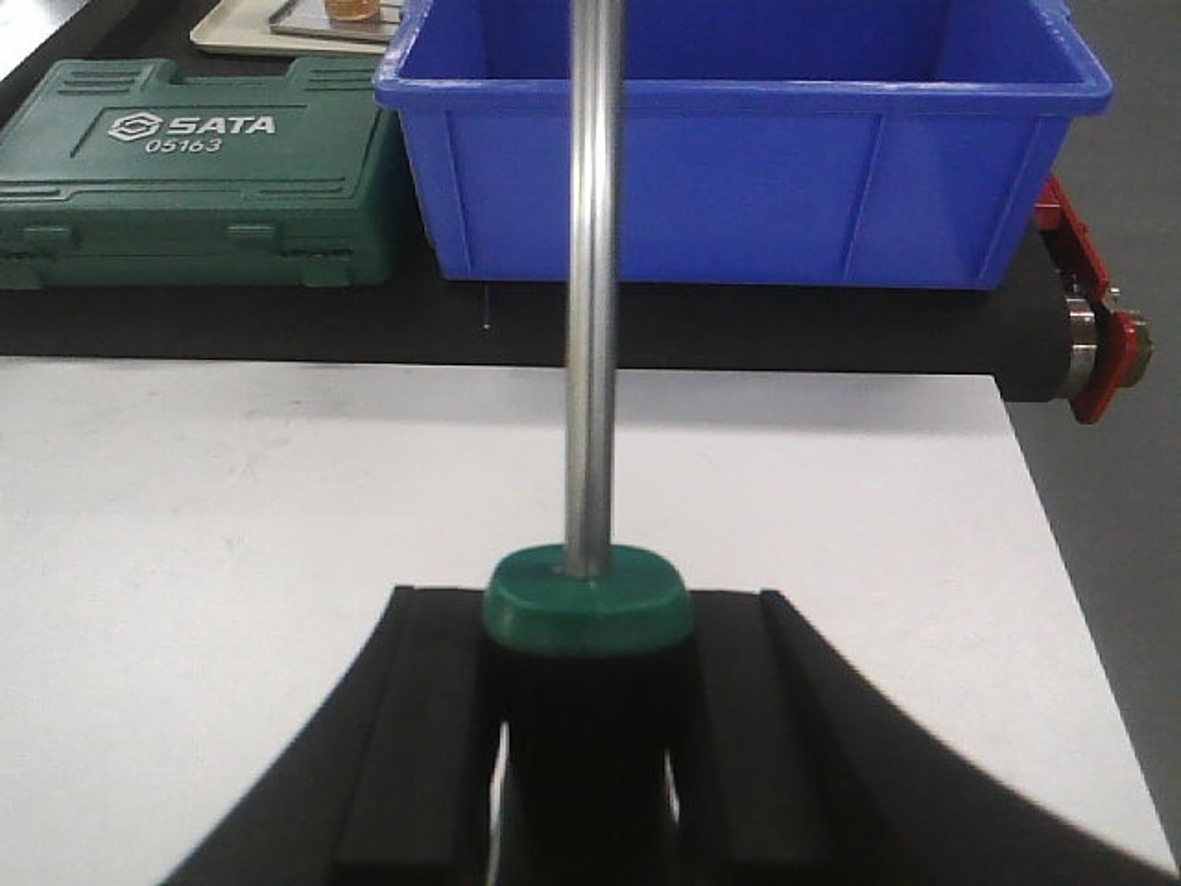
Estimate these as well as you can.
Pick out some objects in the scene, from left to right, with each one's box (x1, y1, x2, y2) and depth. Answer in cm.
- green tool case: [0, 57, 410, 288]; 72.9 cm
- blue plastic bin: [375, 0, 1113, 288]; 62.3 cm
- red metal clamp: [1035, 177, 1153, 425]; 69.4 cm

